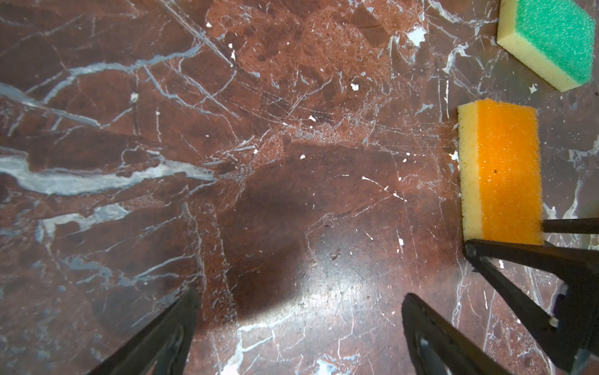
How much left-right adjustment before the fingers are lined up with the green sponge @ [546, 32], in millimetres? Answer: right 233mm
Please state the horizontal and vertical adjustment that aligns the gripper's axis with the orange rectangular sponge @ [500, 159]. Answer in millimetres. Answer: right 165mm and up 30mm
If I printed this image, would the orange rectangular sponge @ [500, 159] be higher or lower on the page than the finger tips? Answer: higher
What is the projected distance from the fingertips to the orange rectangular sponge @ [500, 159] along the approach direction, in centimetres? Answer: about 10cm
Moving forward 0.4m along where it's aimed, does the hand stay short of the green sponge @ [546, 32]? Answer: nope
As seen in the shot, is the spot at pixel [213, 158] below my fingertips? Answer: nope
